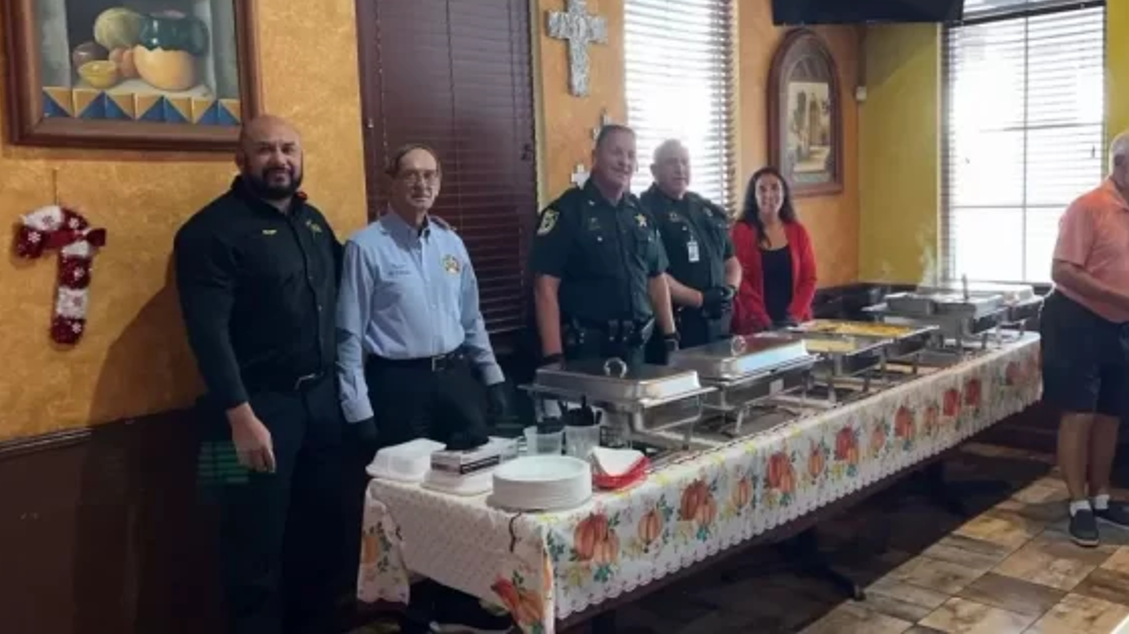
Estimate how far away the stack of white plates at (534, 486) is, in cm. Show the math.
Edges: (491, 484), (592, 484)
Physical size ~ 20.9 cm
Apparent size = 592 - 491 = 101 px
Focal length ~ 1000 px
Distance from the camera = focal length * physical size / apparent size = 1000 * 20.9 / 101 = 206.9 cm
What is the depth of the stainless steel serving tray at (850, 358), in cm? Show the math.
Edges: (806, 348), (885, 353)
Physical size ~ 24.6 cm
Apparent size = sqrt((885 - 806)**2 + (353 - 348)**2) = 79 px
Distance from the camera = focal length * physical size / apparent size = 1000 * 24.6 / 79 = 311.4 cm
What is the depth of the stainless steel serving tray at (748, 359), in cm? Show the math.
Edges: (672, 366), (796, 336)
Physical size ~ 35.8 cm
Apparent size = sqrt((796 - 672)**2 + (366 - 336)**2) = 128 px
Distance from the camera = focal length * physical size / apparent size = 1000 * 35.8 / 128 = 279.7 cm
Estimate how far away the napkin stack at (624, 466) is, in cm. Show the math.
Edges: (591, 467), (649, 467)
Physical size ~ 12.8 cm
Apparent size = 649 - 591 = 58 px
Distance from the camera = focal length * physical size / apparent size = 1000 * 12.8 / 58 = 220.7 cm
